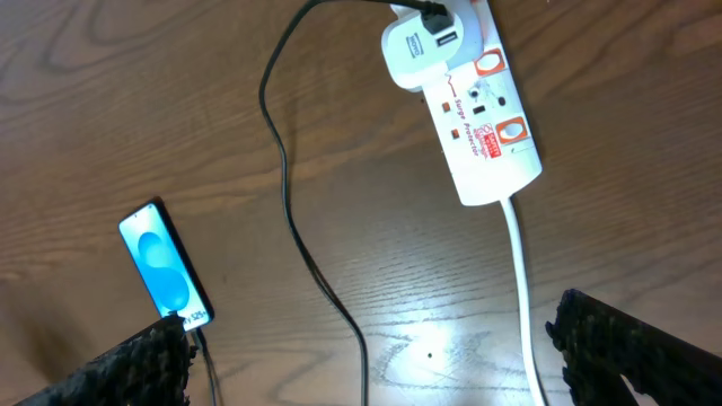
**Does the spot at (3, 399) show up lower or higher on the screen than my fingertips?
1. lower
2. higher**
1

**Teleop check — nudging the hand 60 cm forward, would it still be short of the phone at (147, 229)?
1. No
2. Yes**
1

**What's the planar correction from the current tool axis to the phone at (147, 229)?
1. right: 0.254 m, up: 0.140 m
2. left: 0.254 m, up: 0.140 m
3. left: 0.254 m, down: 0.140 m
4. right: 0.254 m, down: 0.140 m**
3

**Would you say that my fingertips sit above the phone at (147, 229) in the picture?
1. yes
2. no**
2

